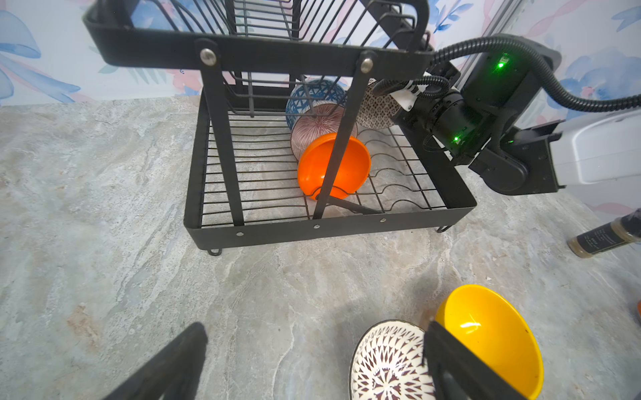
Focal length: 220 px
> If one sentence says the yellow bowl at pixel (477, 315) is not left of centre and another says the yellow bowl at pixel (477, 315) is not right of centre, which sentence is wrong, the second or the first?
The second.
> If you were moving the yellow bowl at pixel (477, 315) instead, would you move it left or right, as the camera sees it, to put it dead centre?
Left.
